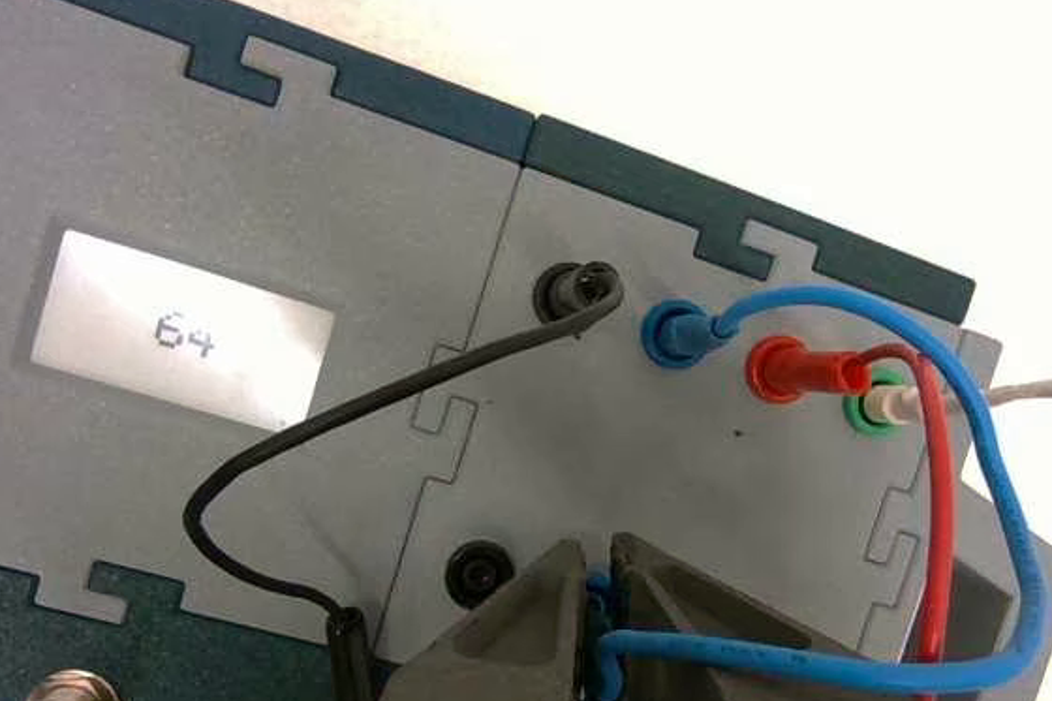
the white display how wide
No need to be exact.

About 25 mm

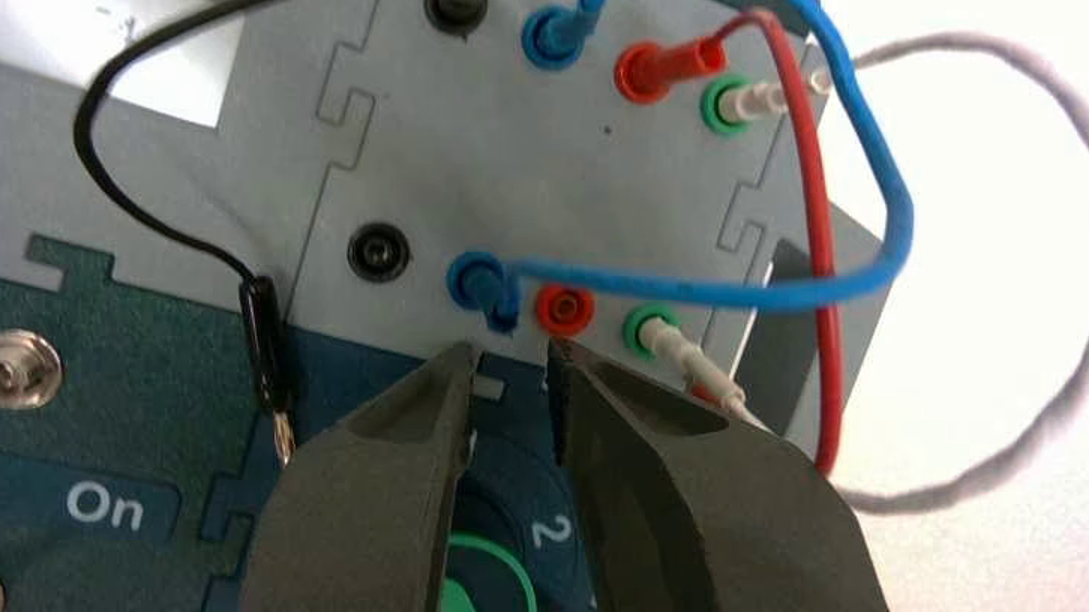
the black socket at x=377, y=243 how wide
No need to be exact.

About 14 mm

